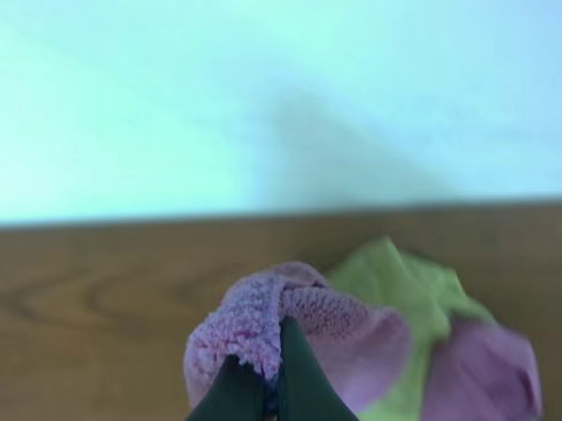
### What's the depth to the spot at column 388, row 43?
35.6 centimeters

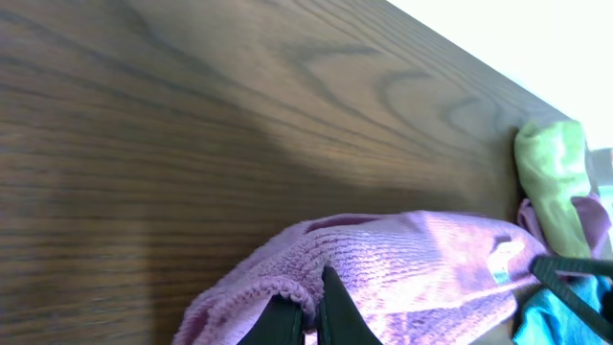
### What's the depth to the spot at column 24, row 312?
11.4 centimeters

